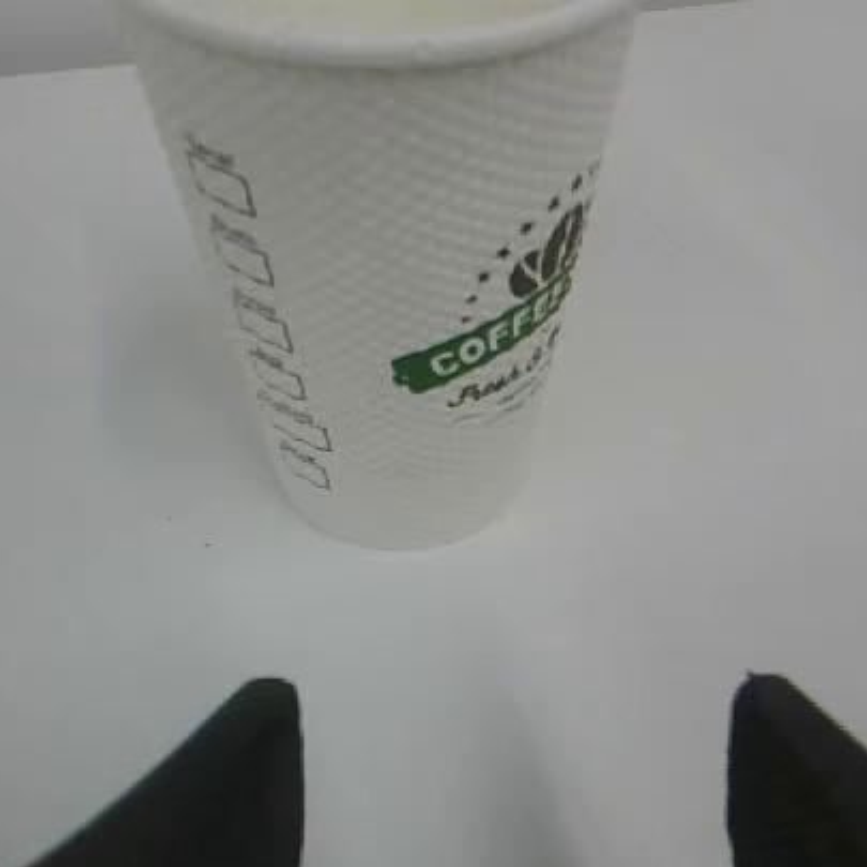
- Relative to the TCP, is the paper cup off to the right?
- No.
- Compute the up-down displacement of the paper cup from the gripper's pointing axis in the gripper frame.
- 2.3 inches up.
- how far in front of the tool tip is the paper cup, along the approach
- Approx. 1.8 inches.
